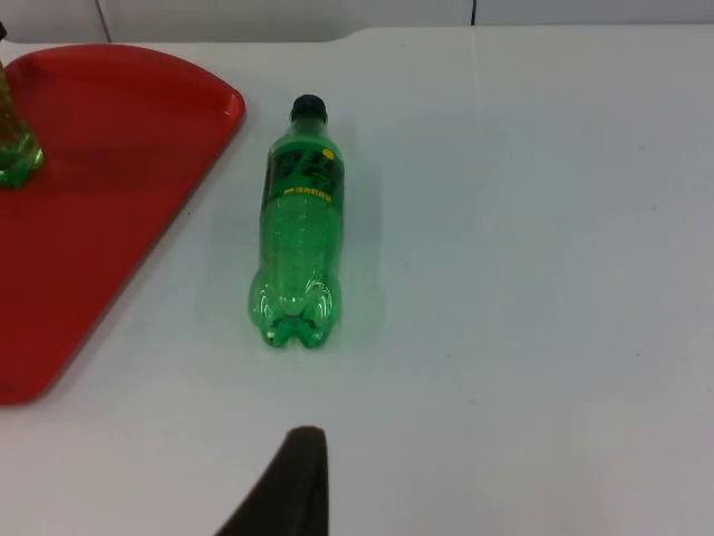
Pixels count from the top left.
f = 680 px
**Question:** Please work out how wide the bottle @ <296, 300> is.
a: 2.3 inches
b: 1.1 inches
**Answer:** a: 2.3 inches

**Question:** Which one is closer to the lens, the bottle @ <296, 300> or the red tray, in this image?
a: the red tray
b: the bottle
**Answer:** b: the bottle

